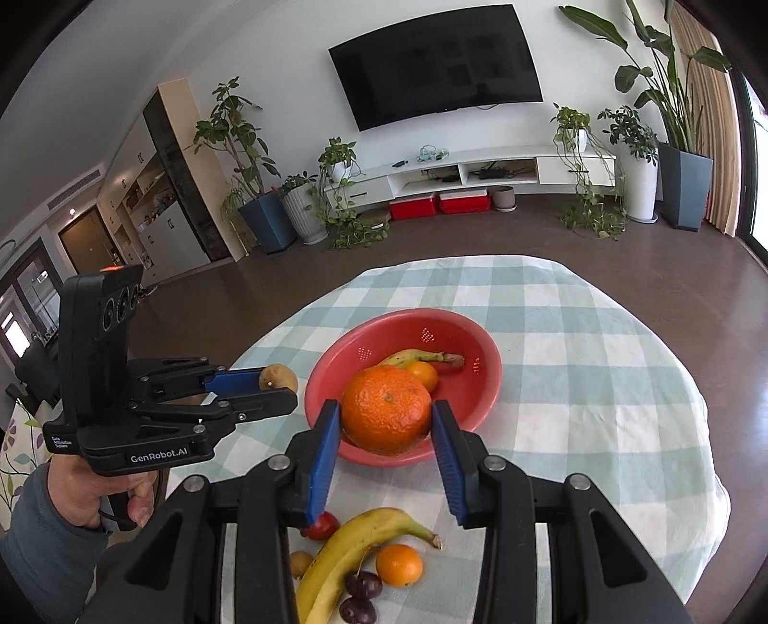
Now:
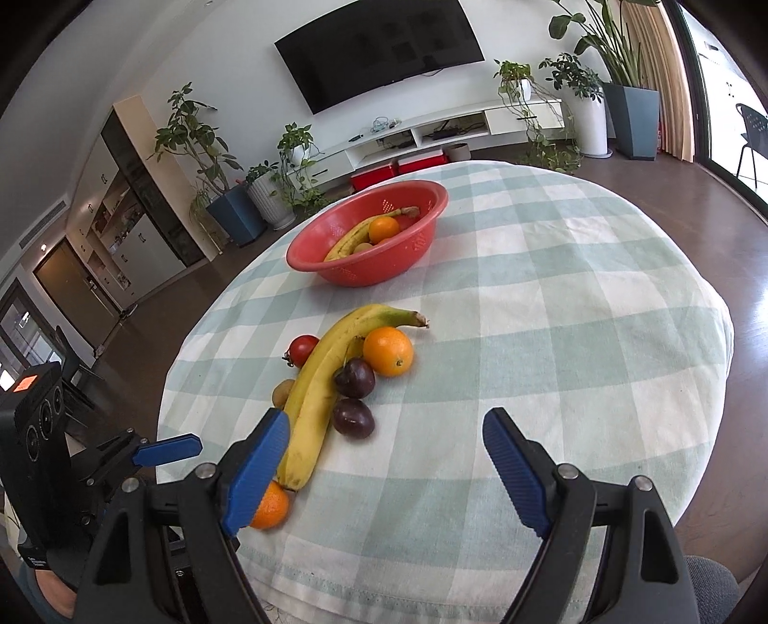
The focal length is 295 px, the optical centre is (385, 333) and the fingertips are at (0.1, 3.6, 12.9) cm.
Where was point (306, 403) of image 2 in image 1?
[319, 598]
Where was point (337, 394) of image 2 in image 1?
[347, 592]
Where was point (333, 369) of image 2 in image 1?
[347, 570]
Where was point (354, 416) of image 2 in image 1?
[359, 615]
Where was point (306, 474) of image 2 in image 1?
out of view
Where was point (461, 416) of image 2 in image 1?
out of view
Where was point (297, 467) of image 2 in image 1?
out of view
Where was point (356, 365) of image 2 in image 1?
[368, 580]
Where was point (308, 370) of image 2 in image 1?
[323, 565]
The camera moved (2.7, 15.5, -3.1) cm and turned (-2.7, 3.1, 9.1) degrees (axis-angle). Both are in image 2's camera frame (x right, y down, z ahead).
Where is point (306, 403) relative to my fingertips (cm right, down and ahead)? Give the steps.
Match in image 1: (319, 598)
Lens distortion: too large to triangulate
Estimated depth ≈ 19.2 cm
Right of the camera ≈ -5.3 cm
Down from the camera ≈ 4.8 cm
Offset = (right, down, depth) − fingertips = (-5.3, 4.8, 19.2) − (0.1, 3.6, 12.9) = (-5.4, 1.2, 6.3) cm
Between the fingers? no
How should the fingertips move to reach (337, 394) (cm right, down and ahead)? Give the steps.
Match in image 1: (347, 592)
Lens distortion: too large to triangulate
Estimated depth ≈ 20.8 cm
Right of the camera = (x − centre x) × depth ÷ focal length = (337 − 385) × 20.8 ÷ 295 = -3.4 cm
Down from the camera = (y − centre y) × depth ÷ focal length = (394 − 333) × 20.8 ÷ 295 = 4.3 cm
Offset = (right, down, depth) − fingertips = (-3.4, 4.3, 20.8) − (0.1, 3.6, 12.9) = (-3.5, 0.7, 7.9) cm
Between the fingers? no
